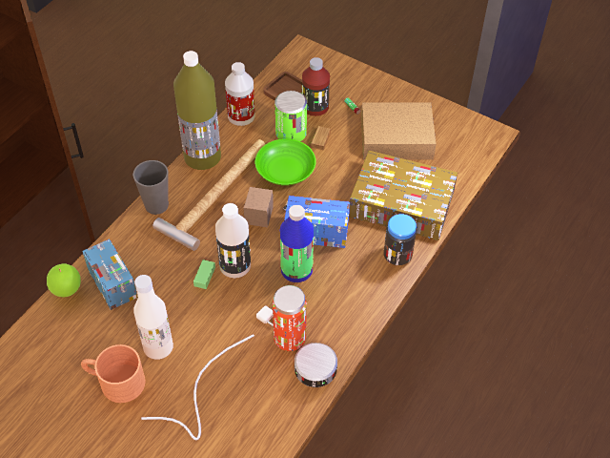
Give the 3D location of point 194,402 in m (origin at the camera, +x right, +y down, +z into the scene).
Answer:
(-0.213, 0.335, 1.802)

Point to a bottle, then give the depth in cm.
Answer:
(197, 114), 202.8 cm

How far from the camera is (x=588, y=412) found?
2.72m

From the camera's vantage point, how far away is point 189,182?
2.15 m

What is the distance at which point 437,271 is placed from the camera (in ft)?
9.93

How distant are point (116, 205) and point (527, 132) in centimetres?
150.0

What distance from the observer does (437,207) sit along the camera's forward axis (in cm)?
202.2

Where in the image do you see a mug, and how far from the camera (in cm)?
(118, 373), 183.9 cm

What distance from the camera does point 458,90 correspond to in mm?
3539

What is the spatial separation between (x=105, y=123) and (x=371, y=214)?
166.4cm

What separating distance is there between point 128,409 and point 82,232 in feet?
4.66

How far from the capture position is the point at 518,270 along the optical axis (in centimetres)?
303.1

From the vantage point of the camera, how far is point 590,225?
3145 millimetres

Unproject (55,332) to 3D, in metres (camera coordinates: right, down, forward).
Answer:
(-0.508, 0.211, 1.900)

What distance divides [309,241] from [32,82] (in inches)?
59.70

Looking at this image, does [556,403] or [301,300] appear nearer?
[301,300]

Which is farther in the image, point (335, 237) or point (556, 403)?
point (556, 403)

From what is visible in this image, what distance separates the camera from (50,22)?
3.76 meters

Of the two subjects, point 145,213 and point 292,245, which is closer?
point 292,245
